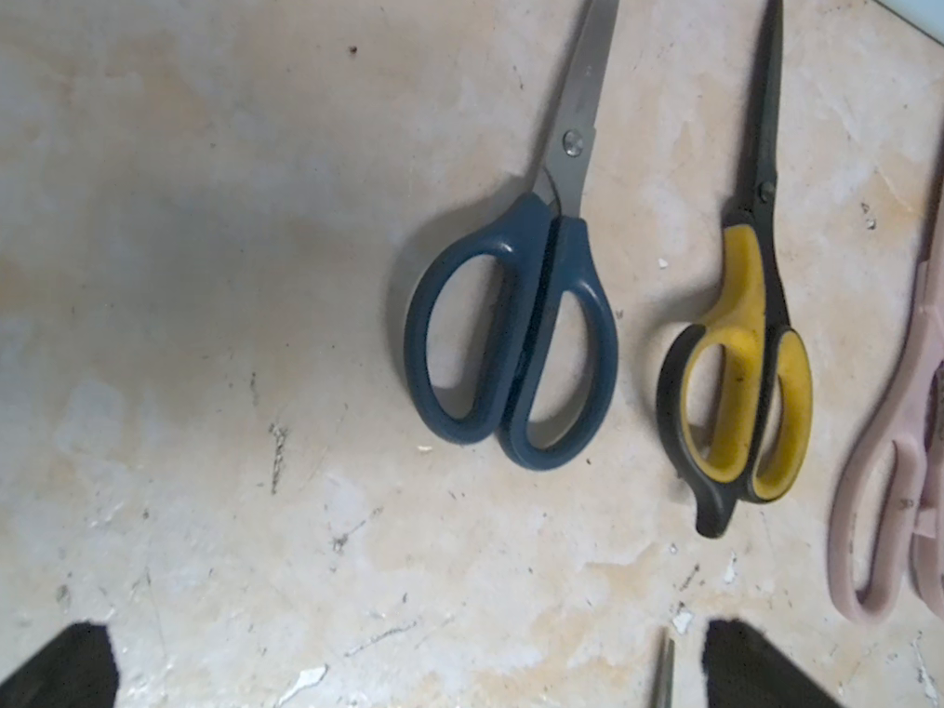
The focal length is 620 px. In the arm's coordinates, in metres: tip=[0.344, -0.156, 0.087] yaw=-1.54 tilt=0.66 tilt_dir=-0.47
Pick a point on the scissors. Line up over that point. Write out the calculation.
Scissors: pixel (538, 239)
Where the gripper would land: (327, 532)
Gap right in the picture ≈ 0.056 m
Gap up in the picture ≈ 0.073 m
Picture right, in the arm's axes = (cos(yaw), sin(yaw)) = (cos(-1.54), sin(-1.54)) = (0.031, -1.000)
Picture up, in the arm's axes = (-sin(yaw), cos(yaw)) = (1.000, 0.031)
Move = gap right × picture right + gap up × picture up = 0.056 × (0.031, -1.000) + 0.073 × (1.000, 0.031) = (0.075, -0.054) m
Target = tip + move = (0.344, -0.156) + (0.075, -0.054) = (0.419, -0.210) m
Distance to move = √(0.075² + (-0.054)²) = 0.092 m
Lined up before moving (within 0.02 m)? 0.092 ≥ 0.02, so no
